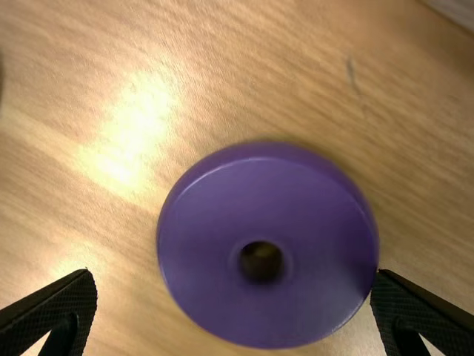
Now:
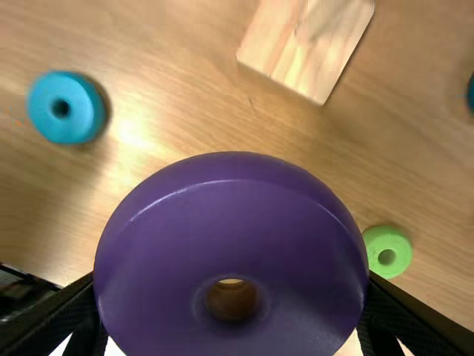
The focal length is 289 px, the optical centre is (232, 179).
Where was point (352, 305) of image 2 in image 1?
on the gripper
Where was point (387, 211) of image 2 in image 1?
out of view
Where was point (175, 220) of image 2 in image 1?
moved
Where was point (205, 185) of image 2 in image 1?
moved
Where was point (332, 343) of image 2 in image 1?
on the gripper
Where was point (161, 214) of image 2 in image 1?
moved
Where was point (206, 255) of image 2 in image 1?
moved
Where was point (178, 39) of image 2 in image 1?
out of view
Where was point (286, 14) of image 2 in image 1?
out of view
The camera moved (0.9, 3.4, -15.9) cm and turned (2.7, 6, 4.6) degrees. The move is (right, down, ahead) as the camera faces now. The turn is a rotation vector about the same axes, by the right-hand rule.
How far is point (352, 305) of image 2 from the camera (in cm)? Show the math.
In image 1: it moves with the camera, so can't triangulate
Depth ≈ 7.9 cm
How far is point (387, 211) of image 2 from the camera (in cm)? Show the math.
In image 1: out of view, so can't triangulate
Depth ≈ 28.3 cm
